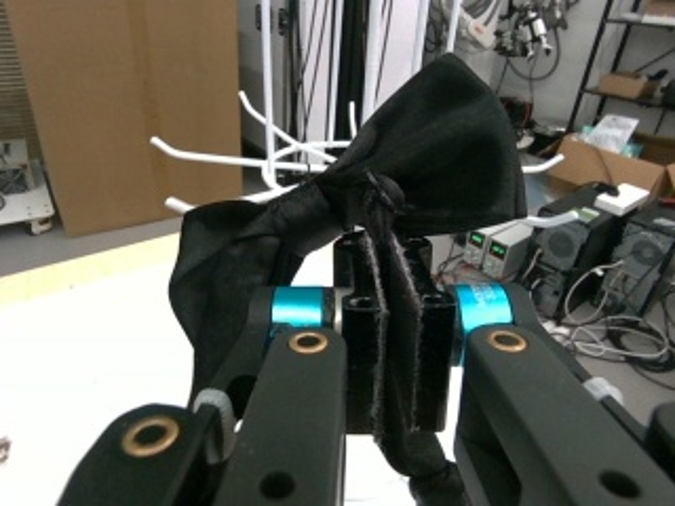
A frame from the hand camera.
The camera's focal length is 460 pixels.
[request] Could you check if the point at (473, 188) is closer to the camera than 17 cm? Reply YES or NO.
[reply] YES
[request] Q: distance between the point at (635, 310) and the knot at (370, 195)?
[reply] 171.9 cm
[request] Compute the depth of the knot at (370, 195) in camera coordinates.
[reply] 11.6 cm
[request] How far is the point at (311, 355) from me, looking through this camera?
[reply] 6.9 cm
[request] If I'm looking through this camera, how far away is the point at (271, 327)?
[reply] 8.5 cm
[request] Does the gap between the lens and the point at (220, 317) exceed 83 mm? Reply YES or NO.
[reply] YES
